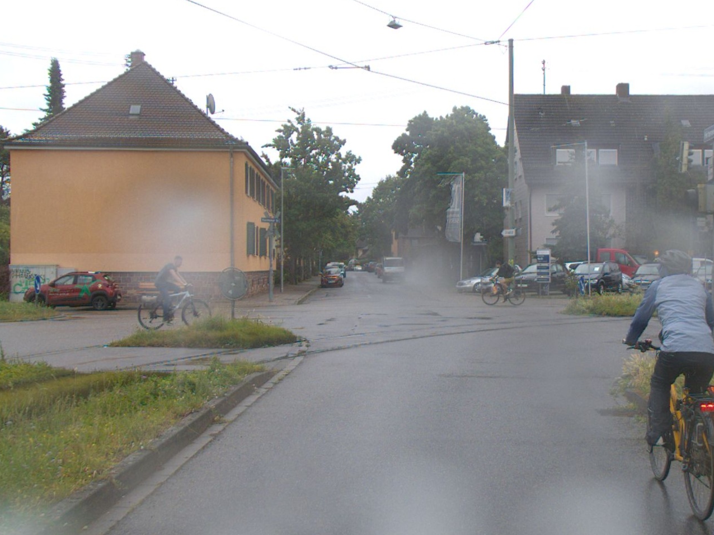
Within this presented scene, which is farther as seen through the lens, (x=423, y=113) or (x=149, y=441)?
(x=423, y=113)

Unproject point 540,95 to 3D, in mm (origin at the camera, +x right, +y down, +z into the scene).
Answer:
(13822, -12364, 67416)

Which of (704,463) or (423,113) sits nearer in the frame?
(704,463)

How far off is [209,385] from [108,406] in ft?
3.82

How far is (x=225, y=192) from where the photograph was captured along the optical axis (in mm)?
41571

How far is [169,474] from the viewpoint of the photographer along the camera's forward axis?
22.5ft

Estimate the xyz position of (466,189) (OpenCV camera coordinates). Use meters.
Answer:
(6.98, -4.72, 57.03)

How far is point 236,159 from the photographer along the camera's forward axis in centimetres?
4157

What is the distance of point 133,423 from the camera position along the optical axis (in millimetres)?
7722

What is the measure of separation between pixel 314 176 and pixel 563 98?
64.4 feet

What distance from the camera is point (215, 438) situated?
8008 millimetres

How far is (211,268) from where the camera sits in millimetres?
41602

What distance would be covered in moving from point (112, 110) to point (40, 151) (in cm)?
374

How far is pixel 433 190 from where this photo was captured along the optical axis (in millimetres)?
59015

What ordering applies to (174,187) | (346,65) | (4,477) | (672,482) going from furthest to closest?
(174,187) → (346,65) → (672,482) → (4,477)

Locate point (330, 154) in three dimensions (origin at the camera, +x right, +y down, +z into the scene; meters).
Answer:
(-1.91, -7.87, 66.26)

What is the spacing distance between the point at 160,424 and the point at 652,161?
2209 inches

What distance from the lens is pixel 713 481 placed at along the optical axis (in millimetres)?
5413

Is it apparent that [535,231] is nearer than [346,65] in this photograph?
No

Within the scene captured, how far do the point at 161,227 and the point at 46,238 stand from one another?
510 centimetres

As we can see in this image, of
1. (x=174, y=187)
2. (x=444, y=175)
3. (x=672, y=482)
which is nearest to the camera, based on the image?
(x=672, y=482)

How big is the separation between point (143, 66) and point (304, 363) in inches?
1318

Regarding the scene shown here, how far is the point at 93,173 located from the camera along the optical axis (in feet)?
136
